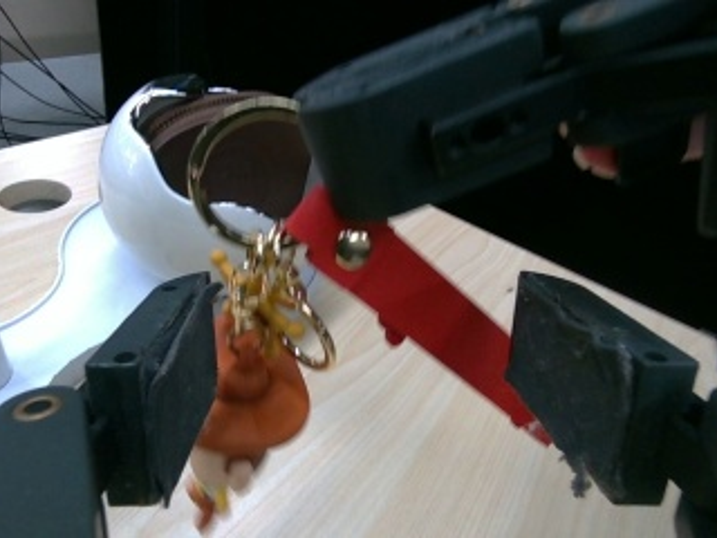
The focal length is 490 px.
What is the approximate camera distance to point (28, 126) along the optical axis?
1814 millimetres

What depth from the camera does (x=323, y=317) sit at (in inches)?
12.20

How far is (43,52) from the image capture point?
145.7 cm

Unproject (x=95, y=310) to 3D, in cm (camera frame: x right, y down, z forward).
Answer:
(-14.2, 2.2, 25.3)

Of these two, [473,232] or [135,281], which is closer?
[135,281]

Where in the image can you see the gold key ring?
(236,169)

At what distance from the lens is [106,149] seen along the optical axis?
0.764 ft

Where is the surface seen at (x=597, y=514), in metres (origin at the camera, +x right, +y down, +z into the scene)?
(0.115, 0.119, 0.242)

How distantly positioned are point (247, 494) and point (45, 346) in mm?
123

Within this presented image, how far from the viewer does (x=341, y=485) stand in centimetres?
22.3

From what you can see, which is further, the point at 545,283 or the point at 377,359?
the point at 377,359

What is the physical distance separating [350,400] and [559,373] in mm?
190

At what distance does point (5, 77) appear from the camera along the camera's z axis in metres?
1.860

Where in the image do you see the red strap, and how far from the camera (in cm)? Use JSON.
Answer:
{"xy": [411, 297], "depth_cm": 11.0}

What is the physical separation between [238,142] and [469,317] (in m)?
0.184

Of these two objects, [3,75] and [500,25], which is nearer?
[500,25]

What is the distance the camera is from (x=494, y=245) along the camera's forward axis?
427 millimetres

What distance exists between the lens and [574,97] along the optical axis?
78 mm

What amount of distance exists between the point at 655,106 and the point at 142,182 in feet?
0.669
